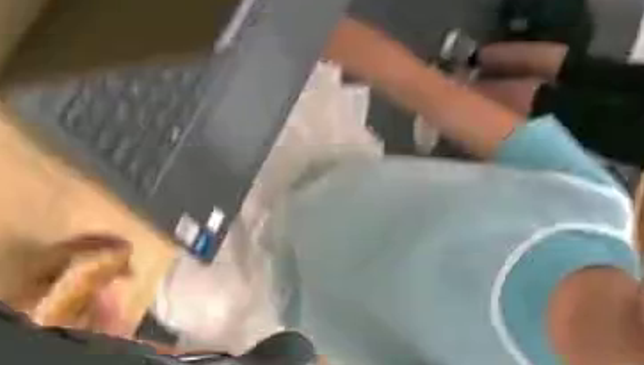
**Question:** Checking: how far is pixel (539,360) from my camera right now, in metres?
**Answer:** 0.797 m

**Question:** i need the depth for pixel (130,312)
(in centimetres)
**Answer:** 57.8 cm

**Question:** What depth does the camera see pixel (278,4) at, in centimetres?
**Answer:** 63.3 cm

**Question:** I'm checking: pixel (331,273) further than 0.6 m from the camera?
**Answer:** Yep

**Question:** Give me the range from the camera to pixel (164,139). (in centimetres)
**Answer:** 56.0 cm

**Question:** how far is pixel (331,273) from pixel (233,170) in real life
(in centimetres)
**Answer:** 32.7 cm

